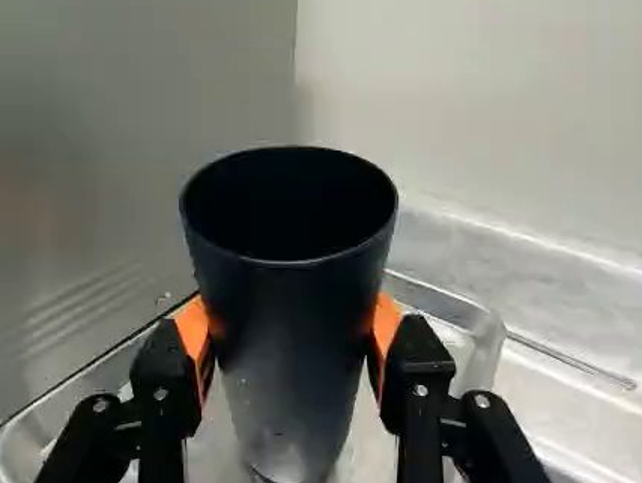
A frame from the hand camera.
<question>Estimate how far from the lens pixel (505, 62) is. [millimeters]</question>
<answer>It's about 310 mm away.</answer>
<question>Can you tell me which is farther away, pixel (602, 78) or pixel (39, 172)?</question>
<answer>I think pixel (602, 78).</answer>
<question>Find the distance between pixel (539, 443) and pixel (505, 62). [millimeters]</question>
<answer>About 294 mm.</answer>
<question>Depth estimate for pixel (424, 211), please. [millimeters]</question>
<answer>That's 374 mm.</answer>
<question>Tell me how far into the scene pixel (519, 136) sits, measured from the camera. [millimeters]</question>
<answer>Roughly 328 mm.</answer>
<question>For this image, determine the depth of pixel (11, 479). [millimeters]</question>
<answer>It's roughly 181 mm from the lens.</answer>
<question>Quick sanity check: pixel (539, 443) more than 200 mm out from the camera? True or false?</question>
<answer>True.</answer>
